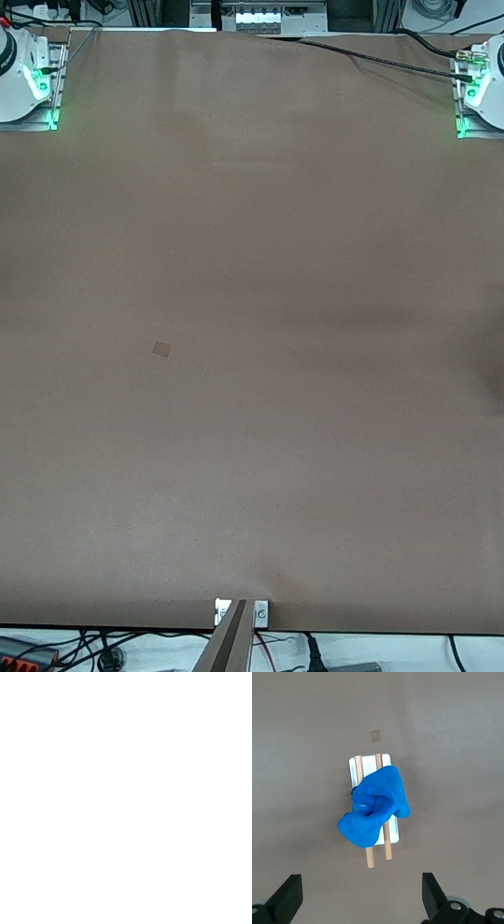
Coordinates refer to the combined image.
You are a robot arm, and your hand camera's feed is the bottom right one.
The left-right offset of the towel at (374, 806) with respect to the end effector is 0.7 centimeters to the right.
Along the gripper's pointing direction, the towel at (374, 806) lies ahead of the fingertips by 22.5 centimeters.
